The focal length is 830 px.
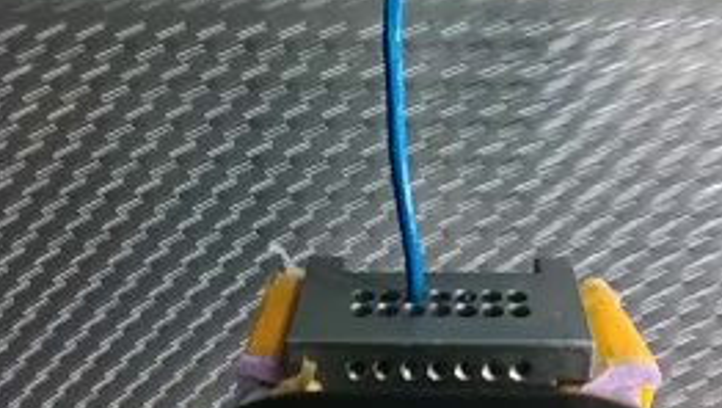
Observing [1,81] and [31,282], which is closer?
[1,81]

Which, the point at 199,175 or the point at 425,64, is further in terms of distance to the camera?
the point at 199,175

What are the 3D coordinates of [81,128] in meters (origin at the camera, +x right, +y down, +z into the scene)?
(-0.143, -0.039, 0.440)

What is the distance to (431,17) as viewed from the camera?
0.40 m

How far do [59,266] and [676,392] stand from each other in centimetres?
35.2

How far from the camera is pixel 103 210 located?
45.7cm

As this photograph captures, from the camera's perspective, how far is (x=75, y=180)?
0.45 metres

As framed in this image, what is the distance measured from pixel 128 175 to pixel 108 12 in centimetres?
8.5

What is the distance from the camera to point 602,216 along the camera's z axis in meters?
0.43

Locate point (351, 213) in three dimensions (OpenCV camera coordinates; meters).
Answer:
(-0.005, 0.005, 0.442)

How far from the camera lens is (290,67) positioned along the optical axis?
41.5 cm

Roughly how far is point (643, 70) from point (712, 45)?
0.03 m

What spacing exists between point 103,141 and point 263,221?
9.1 cm

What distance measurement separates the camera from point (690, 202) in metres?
0.42

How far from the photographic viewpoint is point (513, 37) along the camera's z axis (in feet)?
1.30

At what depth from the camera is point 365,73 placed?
16.21 inches

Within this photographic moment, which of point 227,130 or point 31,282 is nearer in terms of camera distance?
point 227,130

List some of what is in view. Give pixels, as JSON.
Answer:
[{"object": "dark grey connector", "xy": [439, 337]}, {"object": "cable", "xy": [398, 75]}]
